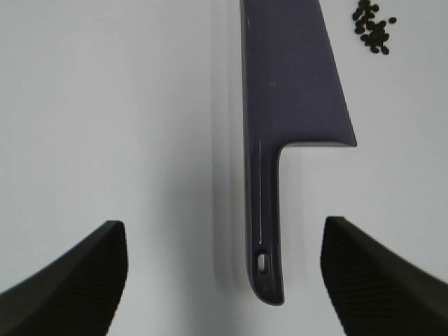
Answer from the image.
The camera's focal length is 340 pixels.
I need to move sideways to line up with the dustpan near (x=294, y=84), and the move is 3.1 inches to the right.
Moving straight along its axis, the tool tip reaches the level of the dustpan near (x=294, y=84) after 10.3 inches.
